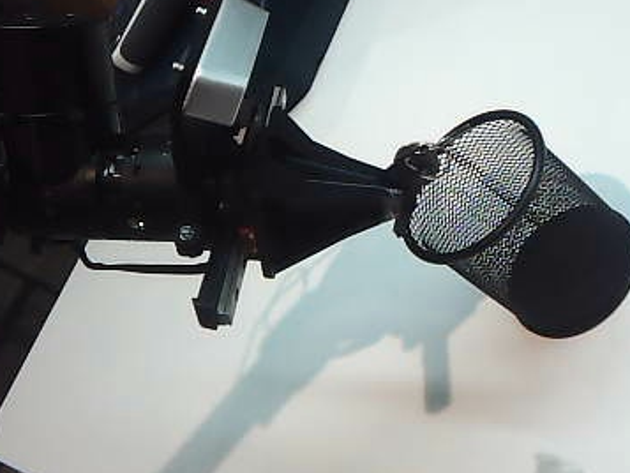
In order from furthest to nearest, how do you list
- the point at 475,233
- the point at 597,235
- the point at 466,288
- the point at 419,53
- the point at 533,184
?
the point at 419,53, the point at 466,288, the point at 475,233, the point at 597,235, the point at 533,184

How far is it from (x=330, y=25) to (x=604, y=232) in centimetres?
52.0

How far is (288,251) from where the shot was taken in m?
0.417

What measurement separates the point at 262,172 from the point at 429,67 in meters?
0.339

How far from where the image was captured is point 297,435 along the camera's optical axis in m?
0.570

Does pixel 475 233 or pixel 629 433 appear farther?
pixel 475 233

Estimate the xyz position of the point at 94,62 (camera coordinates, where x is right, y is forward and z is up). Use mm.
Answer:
(-110, 401, 87)

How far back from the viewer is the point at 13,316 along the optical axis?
267.7cm

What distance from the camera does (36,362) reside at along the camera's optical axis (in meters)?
1.035

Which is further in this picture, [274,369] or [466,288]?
[274,369]

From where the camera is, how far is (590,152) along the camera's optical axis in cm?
49.3

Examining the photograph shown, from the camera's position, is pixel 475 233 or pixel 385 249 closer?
pixel 475 233

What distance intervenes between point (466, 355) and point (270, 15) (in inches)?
18.09

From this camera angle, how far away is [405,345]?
1.749 ft

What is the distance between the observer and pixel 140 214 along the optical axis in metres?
0.409

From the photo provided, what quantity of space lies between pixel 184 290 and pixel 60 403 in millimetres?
211

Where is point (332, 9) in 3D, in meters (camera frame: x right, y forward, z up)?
(0.019, 0.861, 0.247)

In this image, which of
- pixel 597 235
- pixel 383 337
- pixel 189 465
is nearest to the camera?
pixel 597 235

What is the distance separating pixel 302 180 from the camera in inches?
15.67

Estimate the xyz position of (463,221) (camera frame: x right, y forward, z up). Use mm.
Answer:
(81, 434, 8)

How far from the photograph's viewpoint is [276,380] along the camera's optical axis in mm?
623

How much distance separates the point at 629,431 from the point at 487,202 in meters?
0.136

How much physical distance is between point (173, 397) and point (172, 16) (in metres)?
0.463
